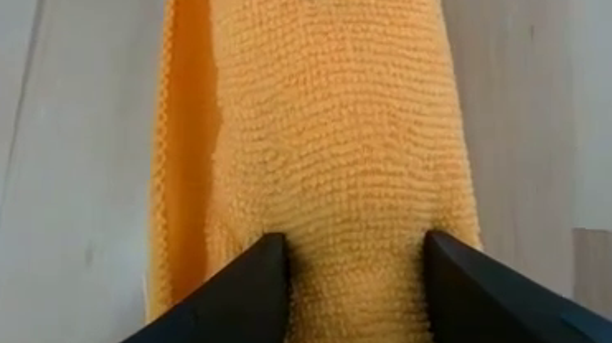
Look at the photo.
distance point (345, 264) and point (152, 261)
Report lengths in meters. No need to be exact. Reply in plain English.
The segment joining point (345, 264) and point (152, 261) has a length of 0.04 m.
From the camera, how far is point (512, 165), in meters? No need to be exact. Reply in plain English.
Seen from the camera, point (512, 165) lies at a depth of 0.11 m.
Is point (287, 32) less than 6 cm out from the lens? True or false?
false
